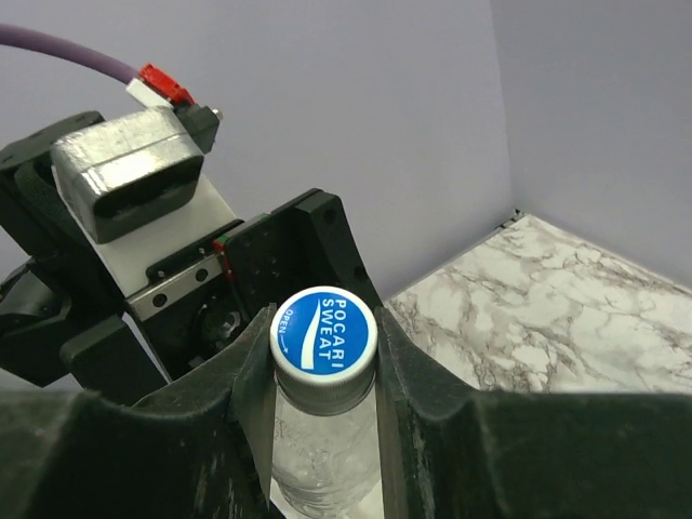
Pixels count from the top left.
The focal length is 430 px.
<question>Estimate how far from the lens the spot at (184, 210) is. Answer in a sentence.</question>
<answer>It's roughly 179 mm from the lens.</answer>
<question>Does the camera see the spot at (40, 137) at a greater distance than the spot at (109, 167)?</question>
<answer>yes</answer>
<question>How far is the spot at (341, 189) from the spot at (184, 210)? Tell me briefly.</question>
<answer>About 556 mm.</answer>
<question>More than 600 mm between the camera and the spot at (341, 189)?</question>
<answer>yes</answer>
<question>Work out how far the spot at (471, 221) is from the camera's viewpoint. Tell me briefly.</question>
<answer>902 mm, roughly.</answer>
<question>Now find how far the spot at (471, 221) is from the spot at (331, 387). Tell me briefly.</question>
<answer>About 850 mm apart.</answer>
